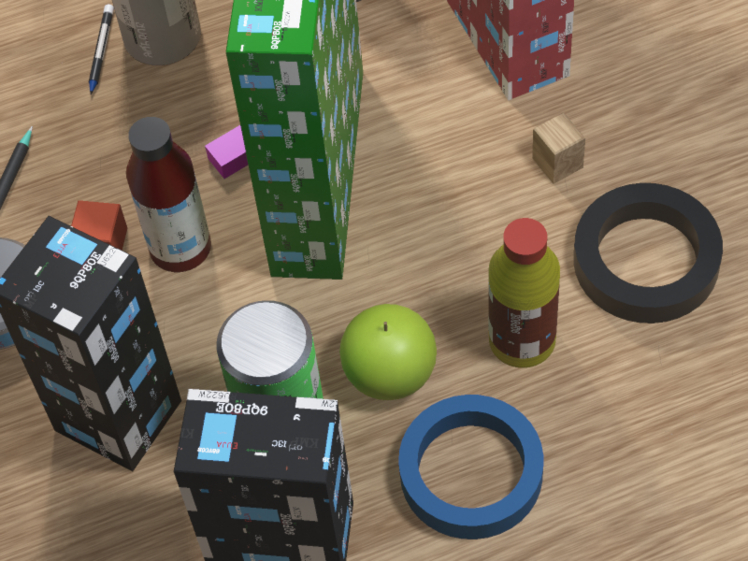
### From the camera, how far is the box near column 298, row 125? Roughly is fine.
4 feet

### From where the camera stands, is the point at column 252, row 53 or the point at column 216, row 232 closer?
the point at column 252, row 53

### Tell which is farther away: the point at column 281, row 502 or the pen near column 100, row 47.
the pen near column 100, row 47

